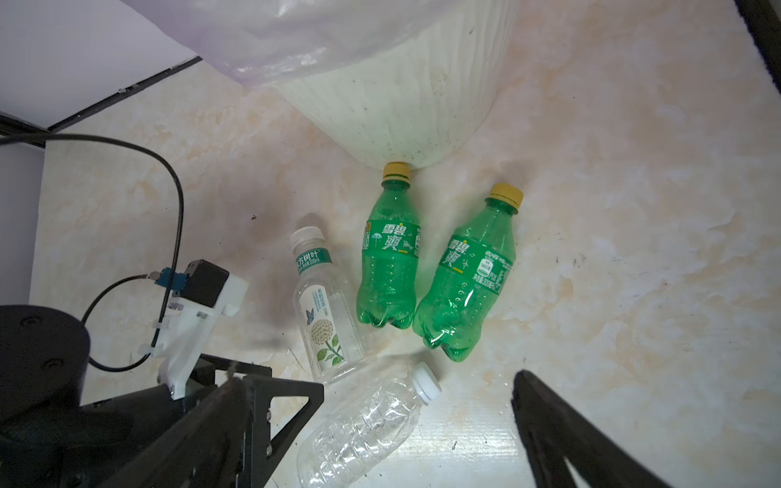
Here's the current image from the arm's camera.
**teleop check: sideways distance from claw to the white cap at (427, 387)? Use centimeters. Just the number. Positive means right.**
+4.9

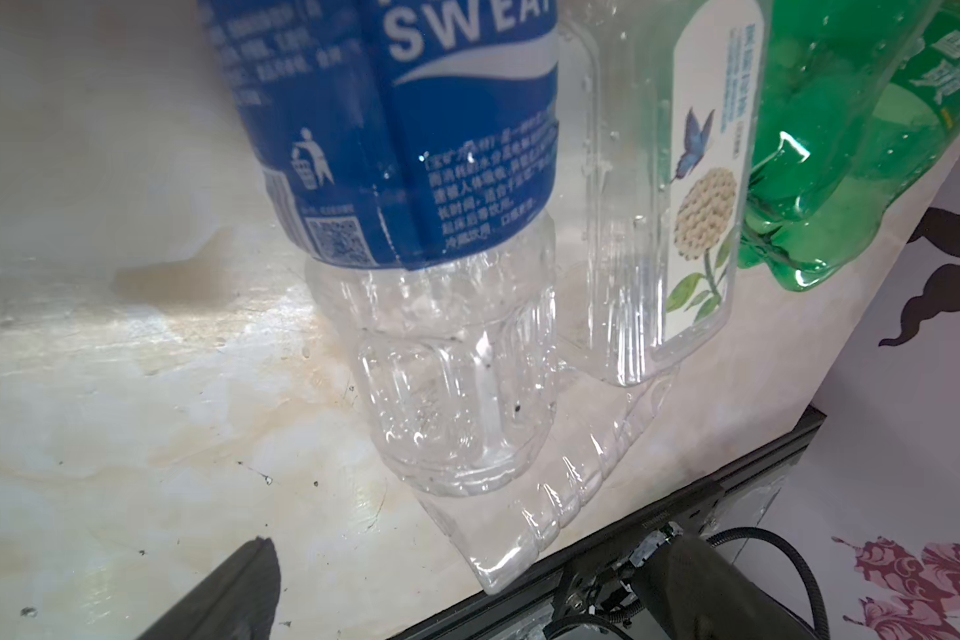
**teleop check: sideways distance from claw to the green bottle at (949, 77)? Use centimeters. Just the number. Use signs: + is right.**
+18.6

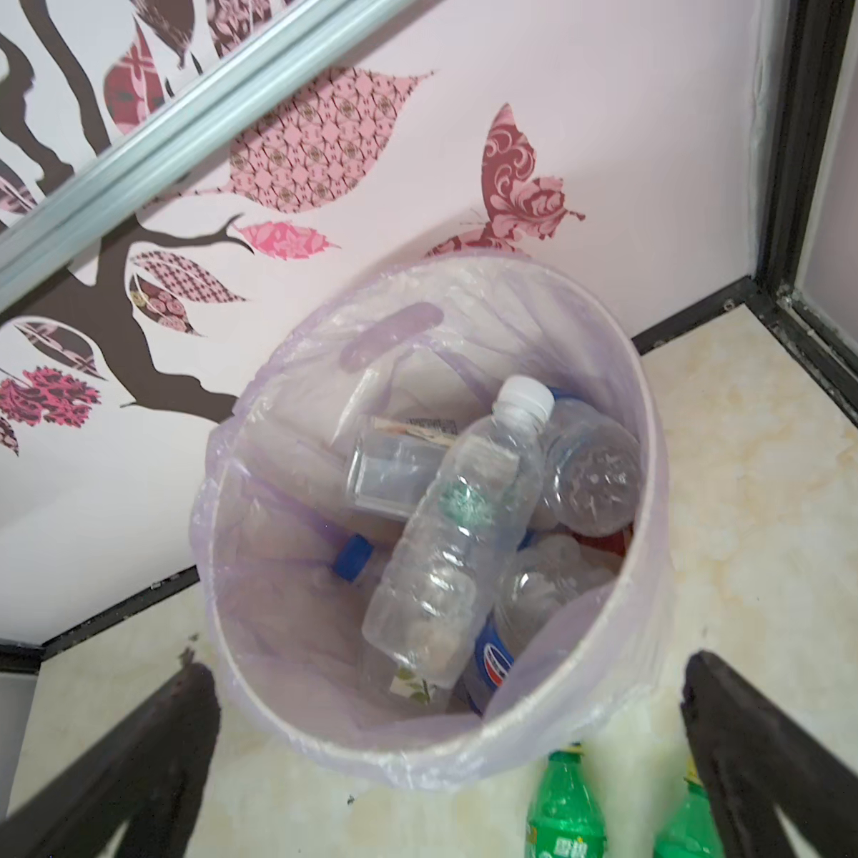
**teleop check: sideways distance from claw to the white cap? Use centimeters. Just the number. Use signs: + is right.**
+4.6

